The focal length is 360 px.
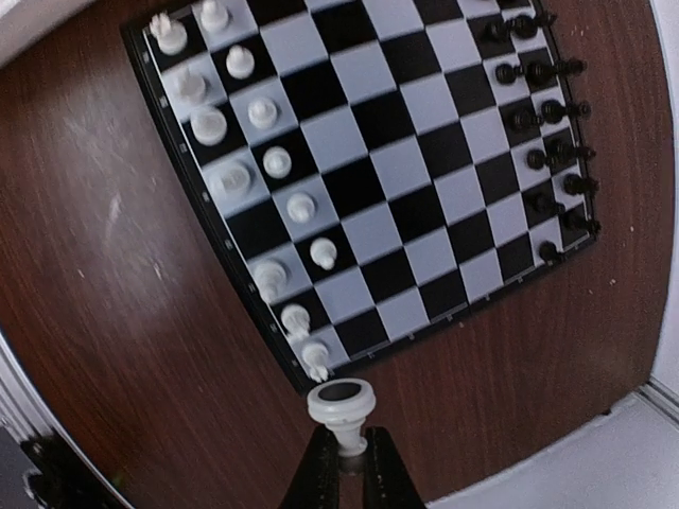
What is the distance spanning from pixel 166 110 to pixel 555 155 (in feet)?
0.862

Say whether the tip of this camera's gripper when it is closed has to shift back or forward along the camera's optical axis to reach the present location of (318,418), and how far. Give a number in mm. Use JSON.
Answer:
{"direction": "back", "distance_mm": 17}

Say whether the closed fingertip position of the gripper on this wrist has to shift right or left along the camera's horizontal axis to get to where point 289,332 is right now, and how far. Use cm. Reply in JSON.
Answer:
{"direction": "left", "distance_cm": 3.9}

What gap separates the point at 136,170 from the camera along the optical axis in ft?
0.662

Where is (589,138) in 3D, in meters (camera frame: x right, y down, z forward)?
(0.211, -0.098, 0.251)

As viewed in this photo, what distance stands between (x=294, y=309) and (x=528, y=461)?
39.4 centimetres

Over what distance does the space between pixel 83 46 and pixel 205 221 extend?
0.154 meters

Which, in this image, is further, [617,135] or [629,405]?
[629,405]

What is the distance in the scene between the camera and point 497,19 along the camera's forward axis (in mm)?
195

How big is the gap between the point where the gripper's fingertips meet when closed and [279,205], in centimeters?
14.9

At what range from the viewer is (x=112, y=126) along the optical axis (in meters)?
0.190

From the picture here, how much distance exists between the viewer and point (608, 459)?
0.354 meters

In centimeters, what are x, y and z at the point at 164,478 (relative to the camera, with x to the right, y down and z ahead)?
(-17.9, 22.6, 27.8)

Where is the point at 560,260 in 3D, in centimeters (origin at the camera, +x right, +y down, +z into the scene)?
(16.9, 0.7, 24.8)

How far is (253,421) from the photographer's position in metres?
0.272

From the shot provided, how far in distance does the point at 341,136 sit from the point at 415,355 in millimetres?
178

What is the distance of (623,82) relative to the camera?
0.795ft

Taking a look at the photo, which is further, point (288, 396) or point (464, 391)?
point (464, 391)

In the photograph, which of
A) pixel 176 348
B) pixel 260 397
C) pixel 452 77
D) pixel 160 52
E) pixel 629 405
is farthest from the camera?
pixel 629 405

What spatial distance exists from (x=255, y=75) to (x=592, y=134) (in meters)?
0.274

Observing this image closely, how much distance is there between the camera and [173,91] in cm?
17.9

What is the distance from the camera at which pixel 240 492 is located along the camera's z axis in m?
0.297

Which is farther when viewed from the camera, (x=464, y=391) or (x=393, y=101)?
(x=464, y=391)

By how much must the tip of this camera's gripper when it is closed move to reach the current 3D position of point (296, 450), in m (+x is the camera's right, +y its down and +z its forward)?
(-0.045, 0.124, 0.197)

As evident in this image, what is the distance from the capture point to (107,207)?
204 millimetres

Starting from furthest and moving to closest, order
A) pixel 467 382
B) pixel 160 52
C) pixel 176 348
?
1. pixel 467 382
2. pixel 176 348
3. pixel 160 52

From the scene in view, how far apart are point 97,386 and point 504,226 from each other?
0.348 m
